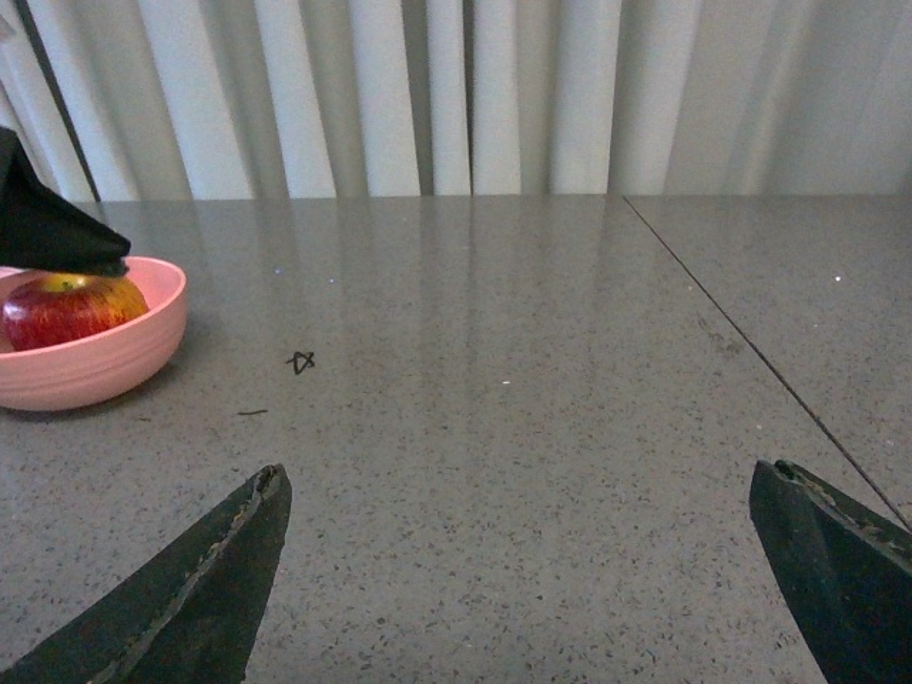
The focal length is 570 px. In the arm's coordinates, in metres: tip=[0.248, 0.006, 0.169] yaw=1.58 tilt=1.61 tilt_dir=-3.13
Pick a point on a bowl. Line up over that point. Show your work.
Bowl: at (83, 371)
Going straight down, the gripper lands: below the picture
Gap right in the picture ≈ -0.208 m
Gap up in the picture ≈ 0.178 m
Picture right, in the arm's axes = (cos(yaw), sin(yaw)) = (cos(1.58), sin(1.58)) = (-0.009, 1.000)
Picture up, in the arm's axes = (-sin(yaw), cos(yaw)) = (-1.000, -0.009)
Move = gap right · picture right + gap up · picture up = -0.208 · (-0.009, 1.000) + 0.178 · (-1.000, -0.009) = (-0.176, -0.210) m
Target = tip + move = (0.248, 0.006) + (-0.176, -0.210) = (0.072, -0.204) m
Distance to move = √((-0.176)² + (-0.210)²) = 0.274 m
Lined up before the move (within 0.02 m)? 0.274 ≥ 0.02, so no
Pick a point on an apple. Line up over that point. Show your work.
Apple: at (59, 307)
Going straight down, the gripper lands: below the picture
Gap right in the picture ≈ -0.243 m
Gap up in the picture ≈ 0.221 m
Picture right, in the arm's axes = (cos(yaw), sin(yaw)) = (cos(1.58), sin(1.58)) = (-0.009, 1.000)
Picture up, in the arm's axes = (-sin(yaw), cos(yaw)) = (-1.000, -0.009)
Move = gap right · picture right + gap up · picture up = -0.243 · (-0.009, 1.000) + 0.221 · (-1.000, -0.009) = (-0.219, -0.245) m
Target = tip + move = (0.248, 0.006) + (-0.219, -0.245) = (0.029, -0.239) m
Distance to move = √((-0.219)² + (-0.245)²) = 0.329 m
Lined up before the move (within 0.02 m)? 0.329 ≥ 0.02, so no
